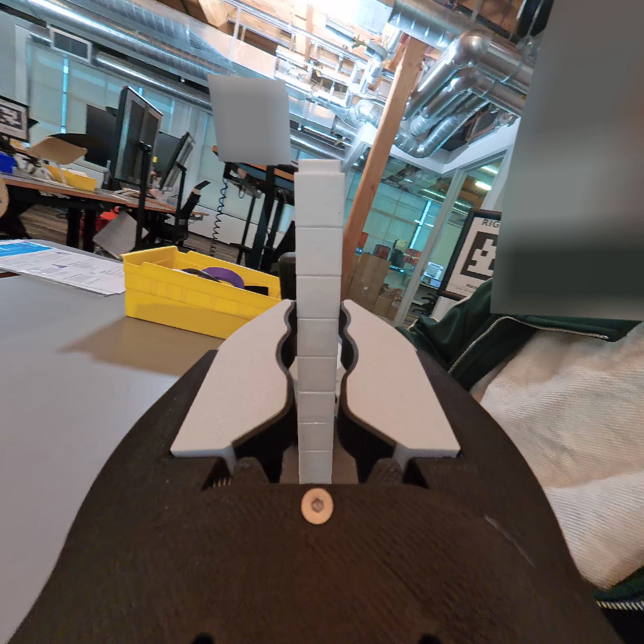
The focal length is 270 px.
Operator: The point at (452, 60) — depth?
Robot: 80.5 in
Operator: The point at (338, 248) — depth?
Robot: 4.5 in
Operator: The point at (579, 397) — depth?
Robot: 9.3 in
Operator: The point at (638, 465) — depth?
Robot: 7.6 in
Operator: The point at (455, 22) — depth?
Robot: 81.0 in
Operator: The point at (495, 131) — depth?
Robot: 121.4 in
